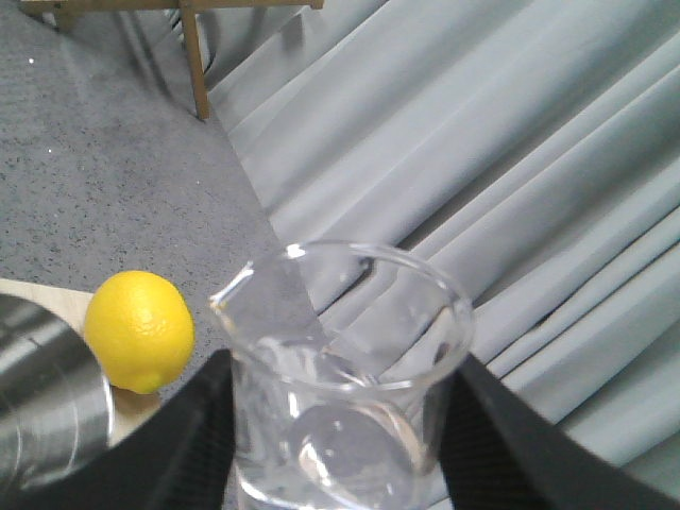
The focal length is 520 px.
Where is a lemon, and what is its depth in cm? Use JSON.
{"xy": [138, 332], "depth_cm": 31.9}
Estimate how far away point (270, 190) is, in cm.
80.9
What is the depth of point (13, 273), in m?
0.365
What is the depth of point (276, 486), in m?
0.080
